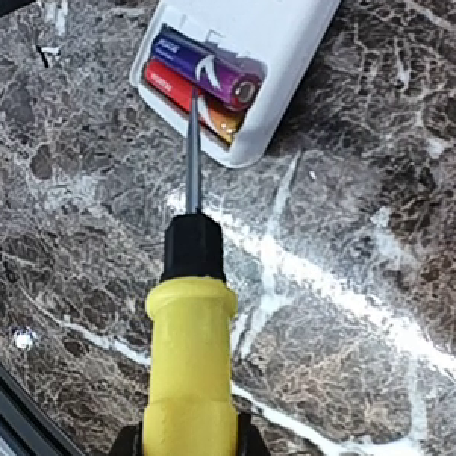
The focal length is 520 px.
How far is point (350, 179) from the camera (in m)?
0.141
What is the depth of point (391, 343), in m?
0.137
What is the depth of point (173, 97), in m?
0.159
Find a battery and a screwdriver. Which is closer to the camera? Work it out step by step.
Battery: at (234, 85), depth ≈ 13.5 cm
Screwdriver: at (190, 434), depth ≈ 7.9 cm
Depths: 7.9 < 13.5
Closer to the camera: screwdriver
